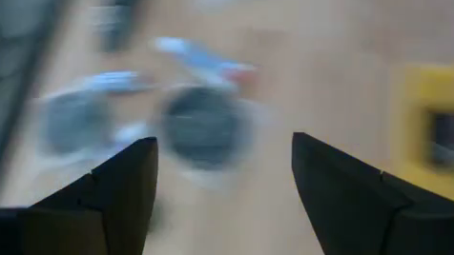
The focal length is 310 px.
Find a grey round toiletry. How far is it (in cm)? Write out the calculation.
Pixel: (203, 119)
Endpoints: (190, 163), (218, 90)
Apparent size = sqrt((218 - 190)^2 + (163 - 90)^2) = 78 px
True size: about 8.0 cm
Distance = focal length * true size / apparent size = 310 * 8.0 / 78 = 31.8 cm
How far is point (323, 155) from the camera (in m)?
0.086
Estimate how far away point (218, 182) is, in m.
0.292
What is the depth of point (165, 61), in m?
0.365
